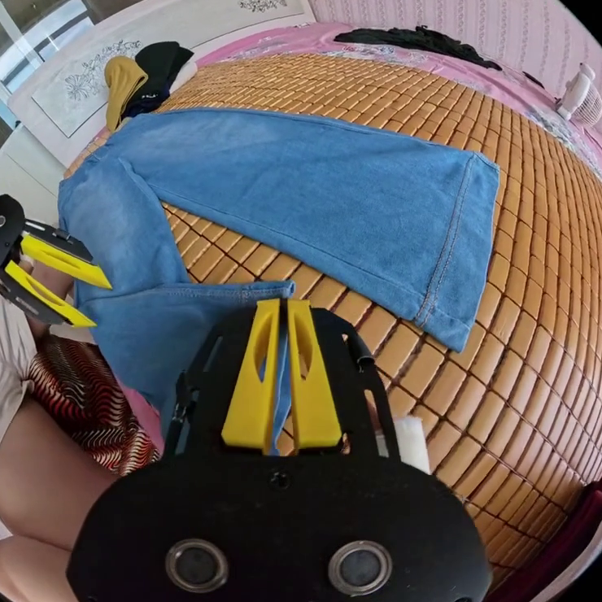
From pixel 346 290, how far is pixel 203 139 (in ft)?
1.230

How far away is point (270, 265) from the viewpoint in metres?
0.212

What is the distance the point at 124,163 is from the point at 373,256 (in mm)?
510

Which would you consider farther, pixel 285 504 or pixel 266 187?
pixel 266 187

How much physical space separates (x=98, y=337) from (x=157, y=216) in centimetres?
17.2

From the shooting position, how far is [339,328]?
0.097m

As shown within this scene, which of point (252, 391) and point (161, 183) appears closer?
point (252, 391)

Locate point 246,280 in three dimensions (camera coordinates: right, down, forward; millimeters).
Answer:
(-52, -20, 211)

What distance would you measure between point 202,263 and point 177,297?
53 mm

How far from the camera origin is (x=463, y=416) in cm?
14.0

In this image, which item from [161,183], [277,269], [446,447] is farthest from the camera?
[161,183]

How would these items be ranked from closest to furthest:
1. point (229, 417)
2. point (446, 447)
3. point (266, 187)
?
point (229, 417) < point (446, 447) < point (266, 187)

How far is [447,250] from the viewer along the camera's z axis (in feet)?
0.591

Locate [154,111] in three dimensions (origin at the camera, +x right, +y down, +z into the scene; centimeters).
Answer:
(-48.8, -65.6, 51.6)

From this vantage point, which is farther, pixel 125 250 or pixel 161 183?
pixel 161 183

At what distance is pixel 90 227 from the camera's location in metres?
0.295

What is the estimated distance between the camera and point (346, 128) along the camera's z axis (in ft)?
0.887

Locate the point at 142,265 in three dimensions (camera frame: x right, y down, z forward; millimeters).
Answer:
(-188, -43, 230)

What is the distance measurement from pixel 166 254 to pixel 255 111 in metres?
0.334

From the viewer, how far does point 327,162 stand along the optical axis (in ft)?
0.811

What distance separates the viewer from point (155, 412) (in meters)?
0.170

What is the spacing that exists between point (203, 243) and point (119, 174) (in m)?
0.325

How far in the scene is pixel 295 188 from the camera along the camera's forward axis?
0.782 ft
